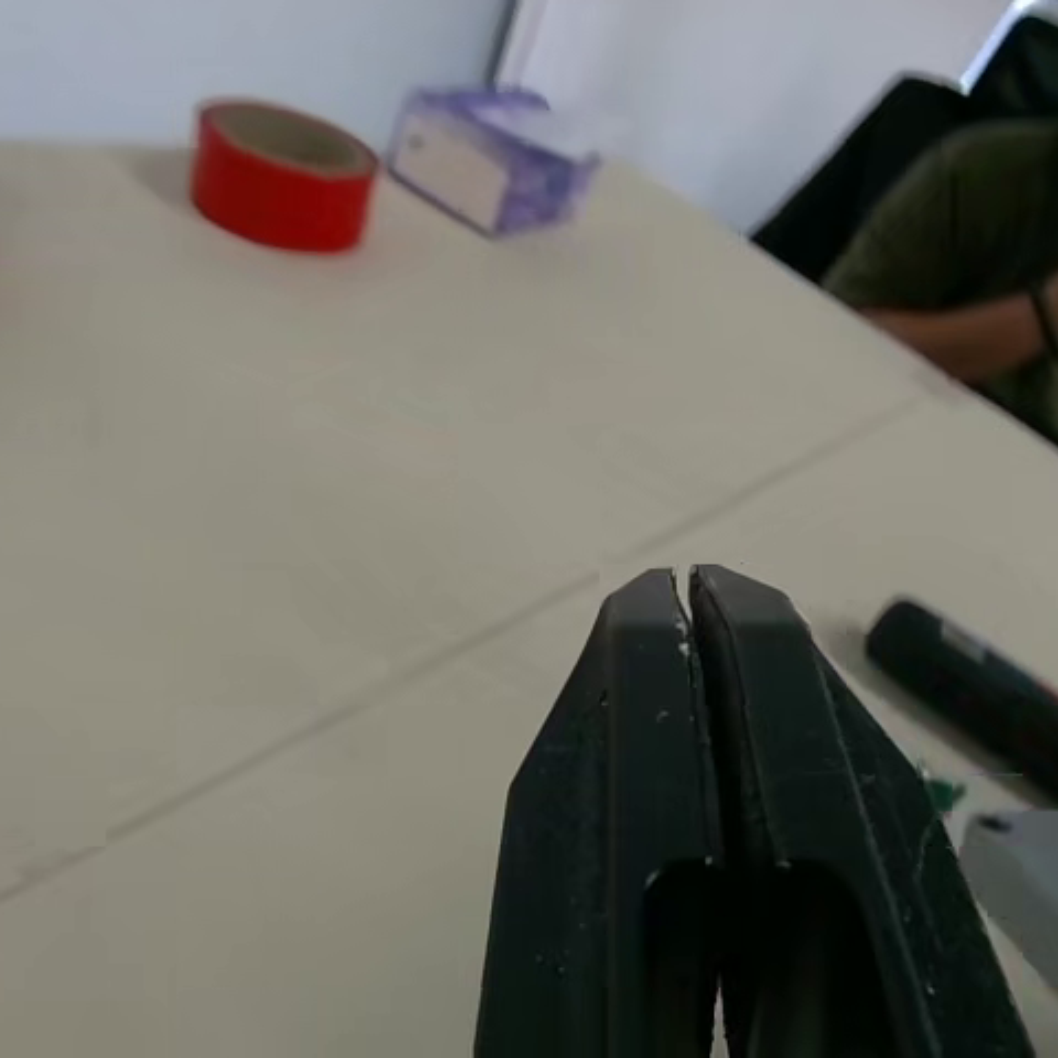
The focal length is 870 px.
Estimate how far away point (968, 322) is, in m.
0.827
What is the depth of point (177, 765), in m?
0.228
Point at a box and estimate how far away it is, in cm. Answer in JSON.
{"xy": [490, 155], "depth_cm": 54.4}
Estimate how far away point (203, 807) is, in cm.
22.2
